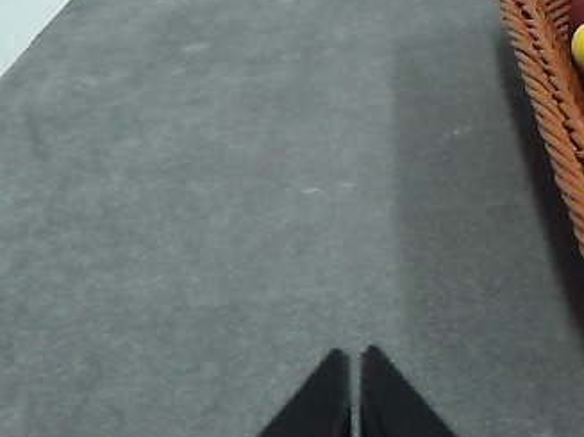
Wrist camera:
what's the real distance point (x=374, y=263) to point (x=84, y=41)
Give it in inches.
14 inches
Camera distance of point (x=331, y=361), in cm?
12 centimetres
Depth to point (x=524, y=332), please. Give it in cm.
28 centimetres
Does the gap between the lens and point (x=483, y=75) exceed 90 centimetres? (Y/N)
N
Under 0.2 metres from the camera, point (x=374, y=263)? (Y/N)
N
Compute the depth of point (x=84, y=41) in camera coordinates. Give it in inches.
23 inches
